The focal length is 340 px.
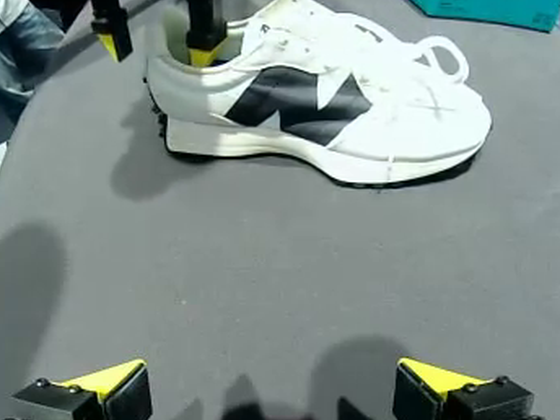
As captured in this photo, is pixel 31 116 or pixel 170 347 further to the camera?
pixel 31 116

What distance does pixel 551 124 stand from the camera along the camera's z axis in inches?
12.04

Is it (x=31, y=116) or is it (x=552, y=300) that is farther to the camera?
(x=31, y=116)

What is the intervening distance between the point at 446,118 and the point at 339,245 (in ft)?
0.438

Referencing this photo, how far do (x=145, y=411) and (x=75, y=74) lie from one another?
0.496m

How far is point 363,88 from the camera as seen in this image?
0.242 metres

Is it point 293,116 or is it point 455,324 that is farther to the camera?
point 293,116

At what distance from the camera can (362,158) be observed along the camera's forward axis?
25.7cm

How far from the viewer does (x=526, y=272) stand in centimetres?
21.7

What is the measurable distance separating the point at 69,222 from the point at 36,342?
113 millimetres

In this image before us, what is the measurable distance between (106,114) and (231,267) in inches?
9.90

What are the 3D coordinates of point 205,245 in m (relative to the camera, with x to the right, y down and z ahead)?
(-0.055, 0.025, 0.251)

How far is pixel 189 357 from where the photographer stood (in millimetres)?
206

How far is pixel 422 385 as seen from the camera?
8.8 centimetres

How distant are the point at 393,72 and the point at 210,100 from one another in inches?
5.54

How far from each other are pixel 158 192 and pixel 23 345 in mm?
179

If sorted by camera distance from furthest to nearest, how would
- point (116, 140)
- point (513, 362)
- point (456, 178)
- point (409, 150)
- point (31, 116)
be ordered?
point (31, 116) → point (116, 140) → point (456, 178) → point (409, 150) → point (513, 362)

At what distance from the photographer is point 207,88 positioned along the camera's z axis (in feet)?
0.794

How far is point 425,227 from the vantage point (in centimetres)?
24.6

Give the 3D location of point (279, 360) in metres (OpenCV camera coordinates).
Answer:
(0.000, 0.094, 0.202)

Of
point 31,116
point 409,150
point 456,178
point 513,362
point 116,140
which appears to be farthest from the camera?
point 31,116

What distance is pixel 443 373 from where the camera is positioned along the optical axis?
91 mm

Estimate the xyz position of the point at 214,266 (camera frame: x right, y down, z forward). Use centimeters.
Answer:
(-4.7, 4.0, 24.1)
